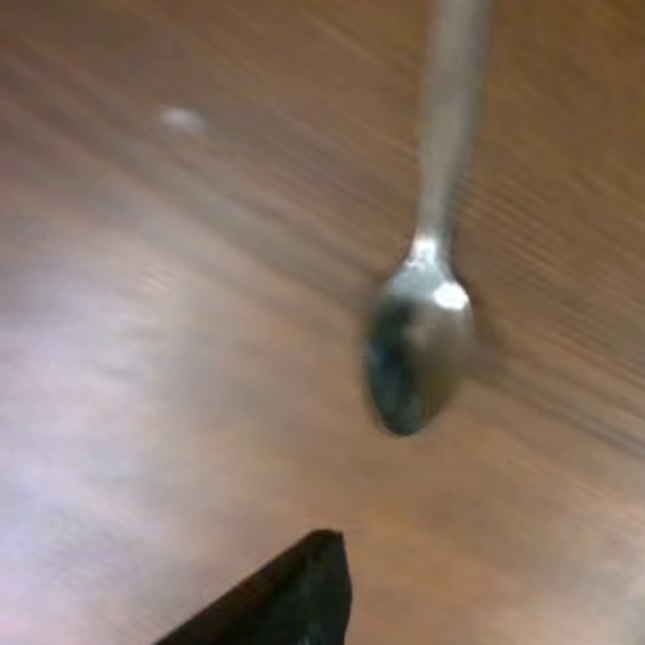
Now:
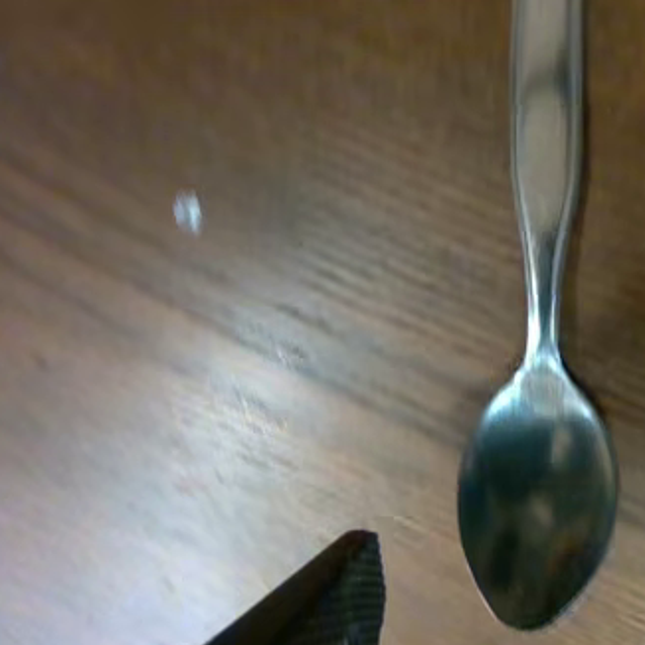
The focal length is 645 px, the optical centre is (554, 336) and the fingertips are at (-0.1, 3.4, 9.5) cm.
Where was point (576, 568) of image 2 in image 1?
[435, 400]
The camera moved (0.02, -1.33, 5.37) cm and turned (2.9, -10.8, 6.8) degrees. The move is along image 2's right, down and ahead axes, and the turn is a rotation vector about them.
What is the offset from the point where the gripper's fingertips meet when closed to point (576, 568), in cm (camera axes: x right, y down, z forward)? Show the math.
Same point in image 1: (435, 400)
Lens distortion: small
Without the rotation = (435, 400) rotated by (-2.9, 10.8, -6.8) degrees = (567, 438)
Shift in y = 438 − 568 = -130 px
Pixels from centre = 438 − 336 = 102 px
Depth = (focal length × move down − pixels from centre × move ahead) / shift = (645 × (-1.33) − 102 × 5.37) / (-130) = (-857.85 − 547.74) / (-130) = -1405.59 / (-130) = 10.8 cm
Right of the camera = (x − centre x) × depth / focal length = (576 − 554) × 10.8 / 645 = 0.4 cm
Down from the camera = (y − centre y) × depth / focal length = (568 − 336) × 10.8 / 645 = 3.9 cm
From the fingertips = (right, down, depth) − fingertips = (0.4, 3.9, 10.8) − (-0.1, 3.4, 9.5) = (0.5, 0.5, 1.3) cm
Is that point where the fingertips would close? maybe
